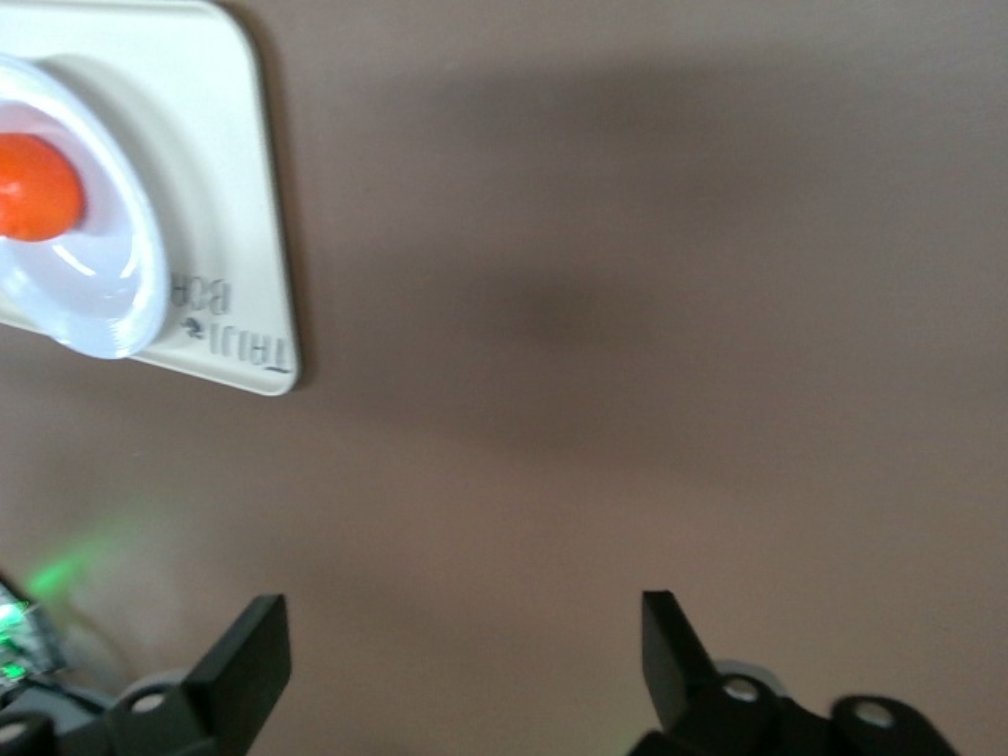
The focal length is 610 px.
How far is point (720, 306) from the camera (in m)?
0.325
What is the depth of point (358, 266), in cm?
40.4
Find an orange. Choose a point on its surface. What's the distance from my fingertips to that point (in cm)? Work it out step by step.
Where the fingertips would meet: pixel (467, 602), depth ≈ 16.4 cm
Orange: pixel (40, 185), depth ≈ 43.3 cm
Forward = object depth - fingertip depth = 43.3 - 16.4 = 26.9 cm
Right of the fingertips ≈ -32.5 cm
Down from the fingertips ≈ -20.0 cm
Total distance = √(forward² + right² + down²) = √(26.9² + (-32.5)² + (-20.0)²) = 46.7 cm
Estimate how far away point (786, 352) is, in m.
0.322
